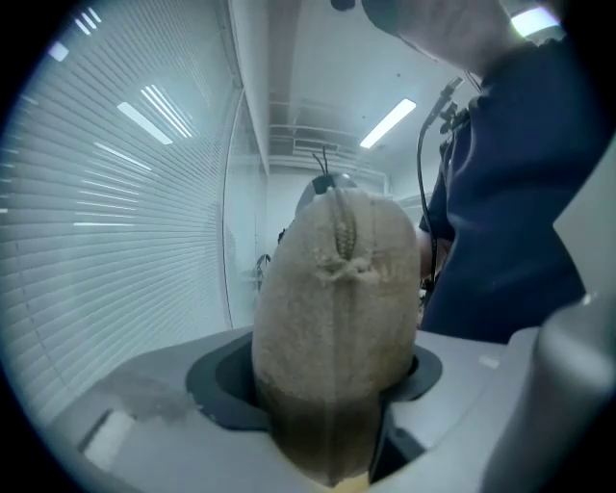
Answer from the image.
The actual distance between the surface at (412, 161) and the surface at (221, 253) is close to 3.99 metres.
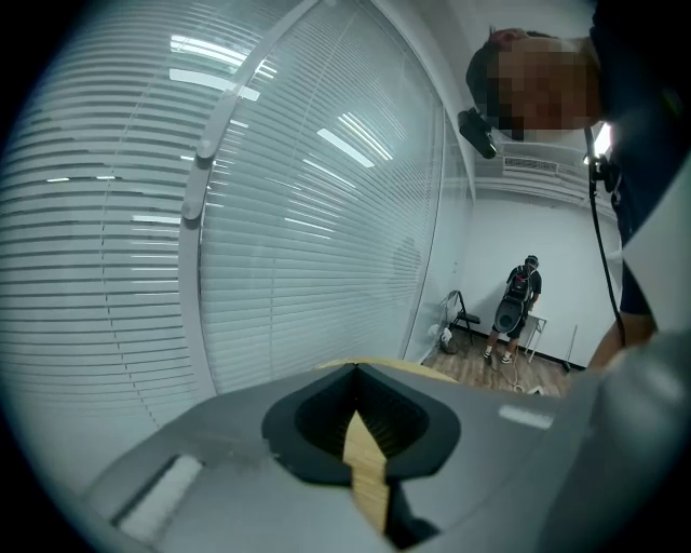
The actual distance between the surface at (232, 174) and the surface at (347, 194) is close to 0.30 metres.
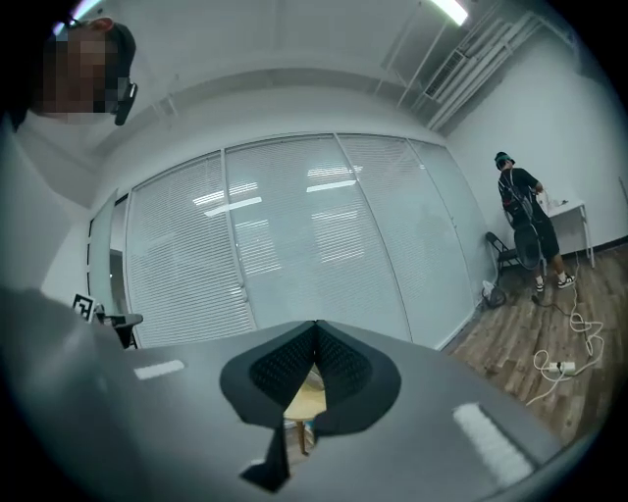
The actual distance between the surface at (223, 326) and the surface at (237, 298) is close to 0.24 metres.
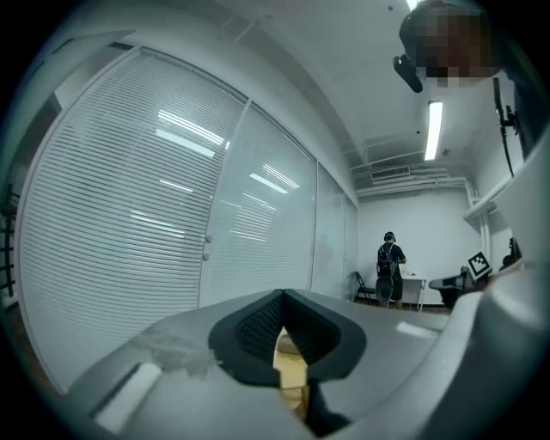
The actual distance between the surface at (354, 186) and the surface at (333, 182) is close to 1.52 metres.
